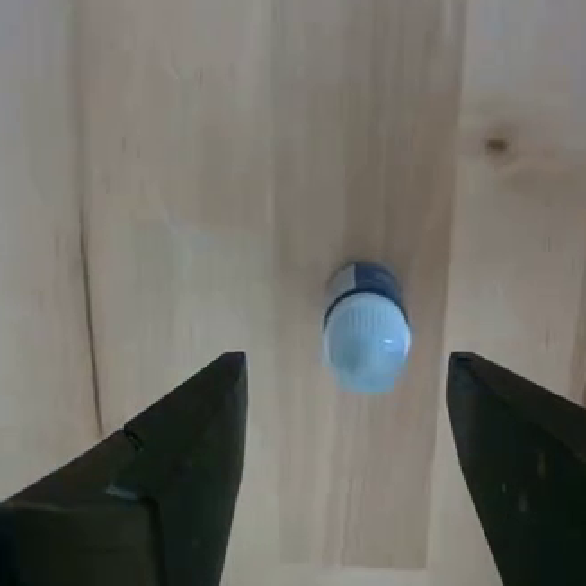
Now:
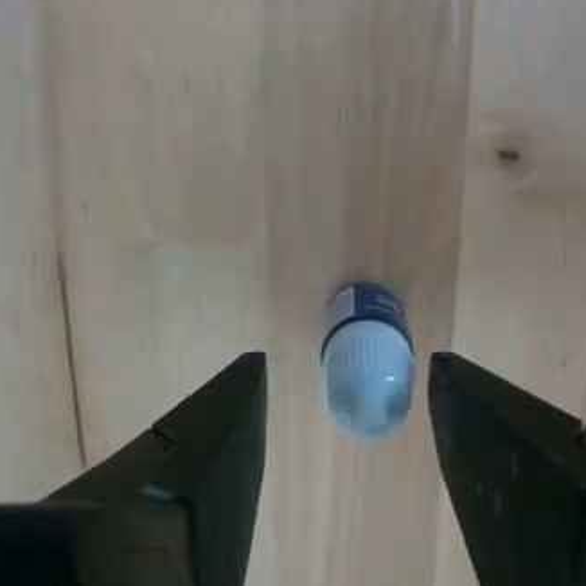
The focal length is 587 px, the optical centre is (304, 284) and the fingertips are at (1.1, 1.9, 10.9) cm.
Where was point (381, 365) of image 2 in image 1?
[378, 330]
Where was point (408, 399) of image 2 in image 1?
[405, 358]
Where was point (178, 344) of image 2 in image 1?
[191, 318]
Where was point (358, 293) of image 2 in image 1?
[358, 270]
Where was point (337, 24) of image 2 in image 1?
[340, 23]
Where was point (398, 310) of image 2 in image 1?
[394, 284]
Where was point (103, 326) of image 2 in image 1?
[121, 301]
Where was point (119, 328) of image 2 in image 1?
[136, 303]
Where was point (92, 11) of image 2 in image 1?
[117, 10]
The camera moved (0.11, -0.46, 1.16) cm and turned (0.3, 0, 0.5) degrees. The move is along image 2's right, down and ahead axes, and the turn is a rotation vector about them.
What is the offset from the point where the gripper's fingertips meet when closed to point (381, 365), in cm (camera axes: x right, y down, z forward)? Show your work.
In image 1: (378, 330)
Lens distortion: small
Corrected for the turn = (378, 330) rotated by (-0.3, 0, -0.5) degrees = (378, 332)
Parallax in y = 332 − 365 = -33 px
Pixels from centre = 332 − 284 = 48 px
Depth = (focal length × move down − pixels from centre × move ahead) ÷ parallax = (587 × (-0.46) − 48 × 1.16) ÷ (-33) = (-270.02 − 55.68) ÷ (-33) = -325.7 ÷ (-33) = 9.9 cm
Right of the camera = (x − centre x) × depth ÷ focal length = (381 − 304) × 9.9 ÷ 587 = 1.3 cm
Down from the camera = (y − centre y) × depth ÷ focal length = (365 − 284) × 9.9 ÷ 587 = 1.4 cm
From the fingertips = (right, down, depth) − fingertips = (1.3, 1.4, 9.9) − (1.1, 1.9, 10.9) = (0.2, -0.5, -1.0) cm
Would the fingertips close on that exact spot? yes
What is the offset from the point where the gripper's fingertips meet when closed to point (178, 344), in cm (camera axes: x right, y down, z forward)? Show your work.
In image 1: (191, 318)
Lens distortion: small
Corrected for the turn = (191, 318) rotated by (-0.3, 0, -0.5) degrees = (191, 322)
Parallax in y = 322 − 344 = -22 px
Pixels from centre = 322 − 284 = 38 px
Depth = (focal length × move down − pixels from centre × move ahead) ÷ parallax = (587 × (-0.46) − 38 × 1.16) ÷ (-22) = (-270.02 − 44.08) ÷ (-22) = -314.1 ÷ (-22) = 14.3 cm
Right of the camera = (x − centre x) × depth ÷ focal length = (178 − 304) × 14.3 ÷ 587 = -3.1 cm
Down from the camera = (y − centre y) × depth ÷ focal length = (344 − 284) × 14.3 ÷ 587 = 1.5 cm
From the fingertips = (right, down, depth) − fingertips = (-3.1, 1.5, 14.3) − (1.1, 1.9, 10.9) = (-4.2, -0.4, 3.4) cm
Would the fingertips close on that exact spot? no
